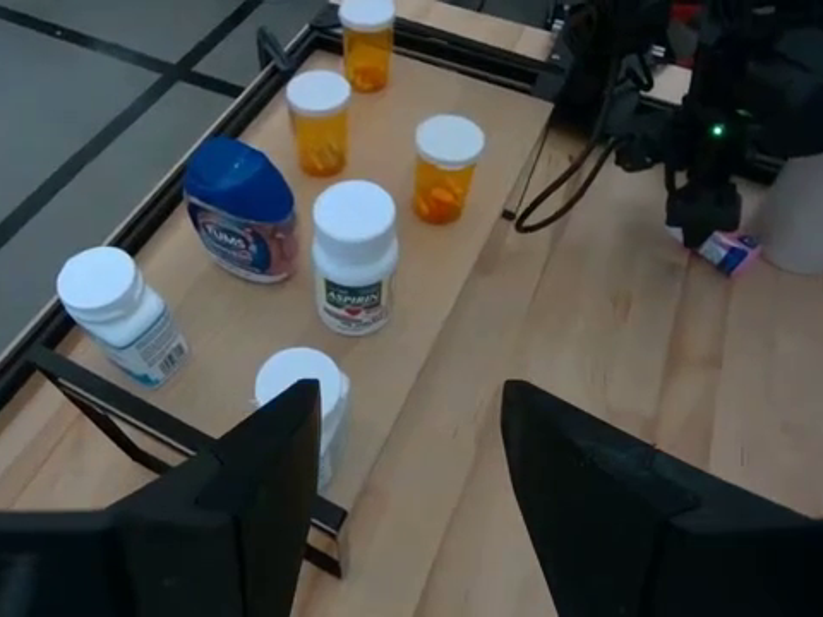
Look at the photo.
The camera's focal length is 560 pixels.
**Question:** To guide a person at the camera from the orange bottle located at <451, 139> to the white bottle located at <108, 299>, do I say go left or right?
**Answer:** left

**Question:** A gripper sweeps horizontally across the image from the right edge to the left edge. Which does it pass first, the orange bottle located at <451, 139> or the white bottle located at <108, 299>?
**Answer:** the orange bottle

